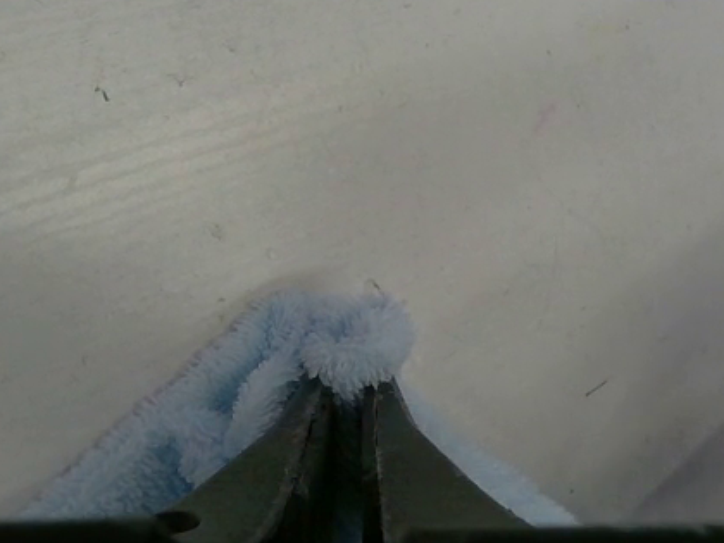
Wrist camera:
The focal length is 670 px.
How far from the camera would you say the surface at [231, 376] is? 0.140 metres
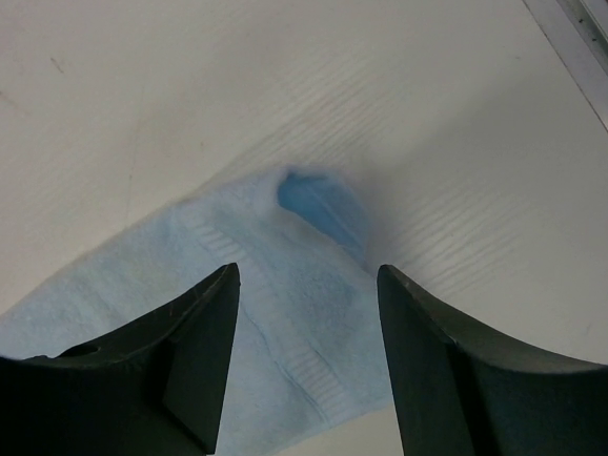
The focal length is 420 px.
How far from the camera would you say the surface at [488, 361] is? 0.064 metres
